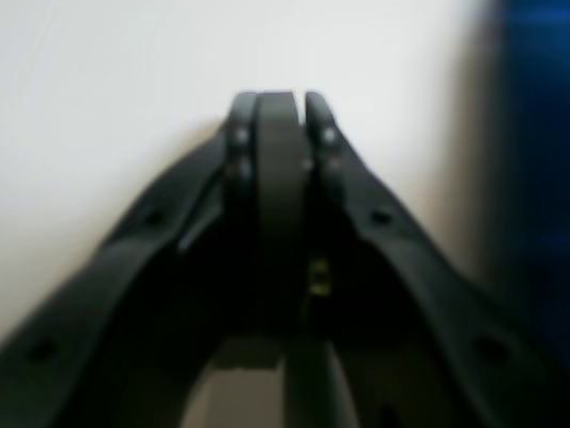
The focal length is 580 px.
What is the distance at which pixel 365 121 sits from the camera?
12.7 centimetres

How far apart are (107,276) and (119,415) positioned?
16 millimetres

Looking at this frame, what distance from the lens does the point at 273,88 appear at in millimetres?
126

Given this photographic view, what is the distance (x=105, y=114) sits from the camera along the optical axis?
12.1 centimetres

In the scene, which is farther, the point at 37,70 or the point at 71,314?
the point at 37,70

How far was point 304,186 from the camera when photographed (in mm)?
99

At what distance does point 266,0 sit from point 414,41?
35 mm

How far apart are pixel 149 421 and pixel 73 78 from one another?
7.6cm

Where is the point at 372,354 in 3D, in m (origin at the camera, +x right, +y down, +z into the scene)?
(0.012, 0.020, 0.085)

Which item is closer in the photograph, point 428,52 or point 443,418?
point 443,418

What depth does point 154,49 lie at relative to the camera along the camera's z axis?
0.12m

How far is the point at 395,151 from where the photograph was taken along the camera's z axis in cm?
12.6

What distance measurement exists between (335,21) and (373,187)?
5.4 cm

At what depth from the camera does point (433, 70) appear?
0.425ft

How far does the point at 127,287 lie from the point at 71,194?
0.05 metres

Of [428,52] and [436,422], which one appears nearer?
[436,422]

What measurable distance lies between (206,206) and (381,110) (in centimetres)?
5.5

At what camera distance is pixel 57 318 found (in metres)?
0.07

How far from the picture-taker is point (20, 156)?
0.12 m

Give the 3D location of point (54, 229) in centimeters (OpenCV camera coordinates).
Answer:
(-4.6, 0.3, 11.5)

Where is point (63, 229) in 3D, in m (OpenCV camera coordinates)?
(-0.044, 0.003, 0.115)
